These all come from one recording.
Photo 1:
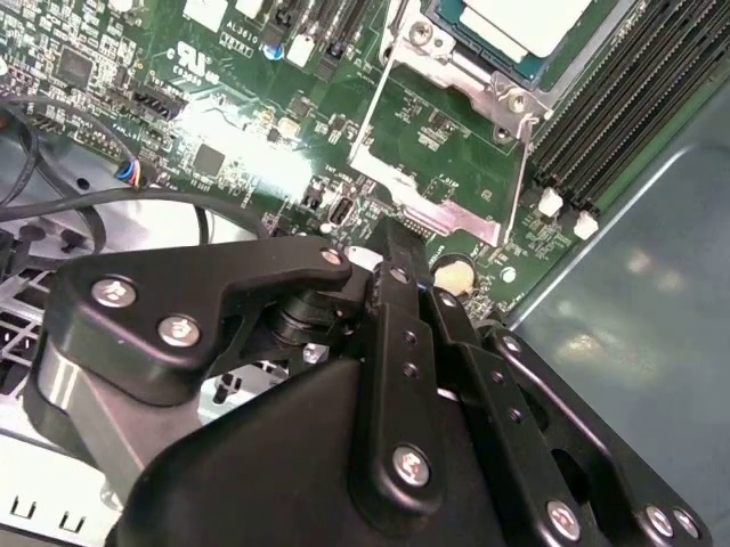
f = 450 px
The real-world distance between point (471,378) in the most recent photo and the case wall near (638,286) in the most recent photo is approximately thirteen centimetres.
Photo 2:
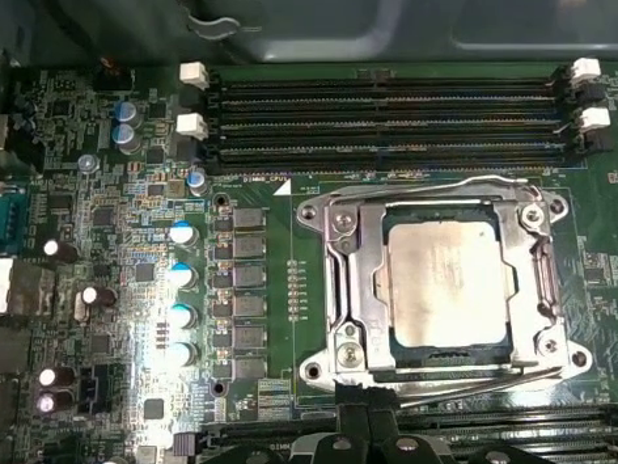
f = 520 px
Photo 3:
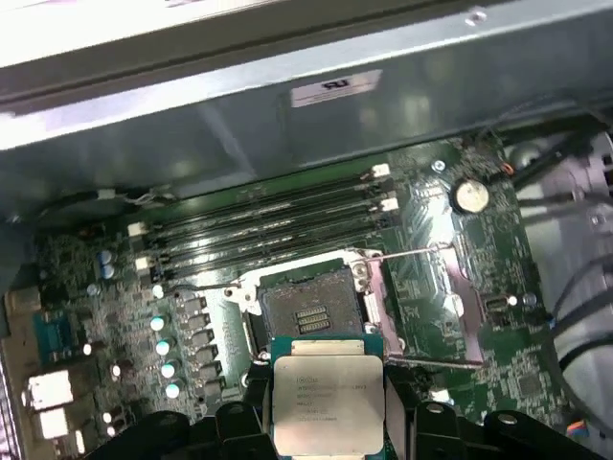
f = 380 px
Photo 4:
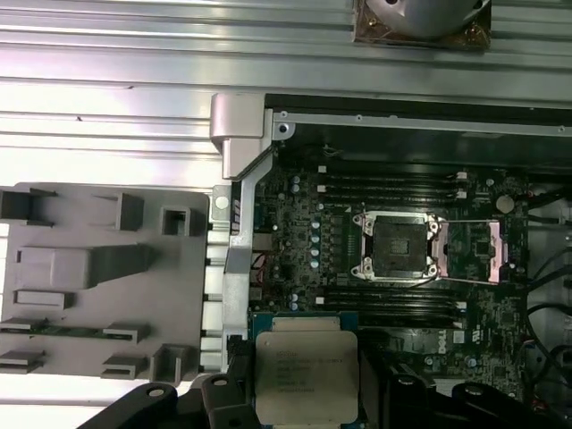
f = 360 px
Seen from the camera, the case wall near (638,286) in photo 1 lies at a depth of eighteen centimetres.
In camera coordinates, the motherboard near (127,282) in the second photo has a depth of nineteen centimetres.
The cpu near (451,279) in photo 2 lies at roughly eighteen centimetres from the camera.
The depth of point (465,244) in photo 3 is twenty-four centimetres.
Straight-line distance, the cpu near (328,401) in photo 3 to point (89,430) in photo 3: seventeen centimetres.
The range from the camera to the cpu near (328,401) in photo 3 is fifteen centimetres.
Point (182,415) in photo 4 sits ten centimetres from the camera.
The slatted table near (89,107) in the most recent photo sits forty centimetres from the camera.
